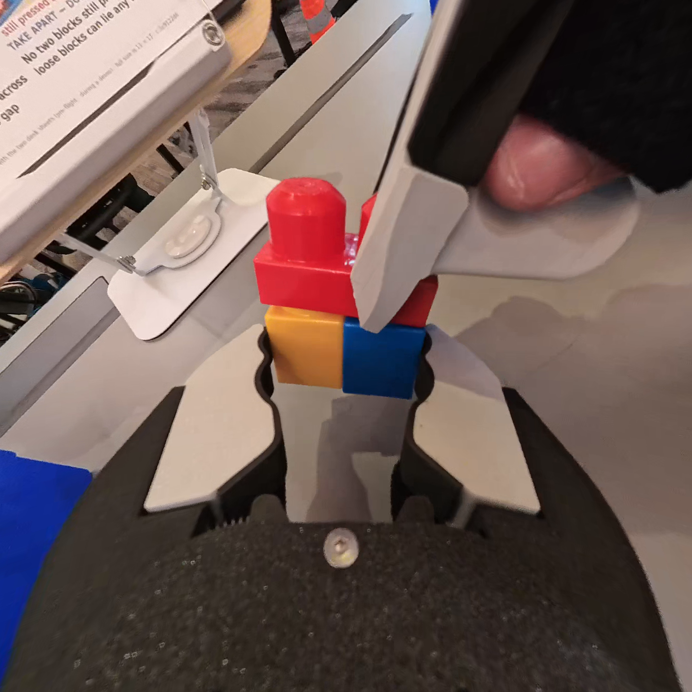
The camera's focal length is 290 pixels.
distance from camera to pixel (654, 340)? Around 141 mm.
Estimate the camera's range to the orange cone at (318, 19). Around 1329 mm.
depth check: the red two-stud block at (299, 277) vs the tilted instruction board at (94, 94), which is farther The tilted instruction board.
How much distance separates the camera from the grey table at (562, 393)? Around 146 mm.
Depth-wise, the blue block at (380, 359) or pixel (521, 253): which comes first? Pixel (521, 253).
